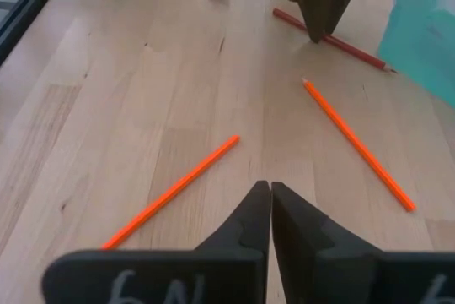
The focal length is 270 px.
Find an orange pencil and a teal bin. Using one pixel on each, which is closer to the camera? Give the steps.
Orange pencil: pixel (407, 203), depth ≈ 23.3 cm
Teal bin: pixel (447, 45), depth ≈ 27.2 cm
Depths: 23.3 < 27.2
Closer: orange pencil
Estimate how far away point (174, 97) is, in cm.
28.5
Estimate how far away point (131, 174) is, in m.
0.237
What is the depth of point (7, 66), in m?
0.295
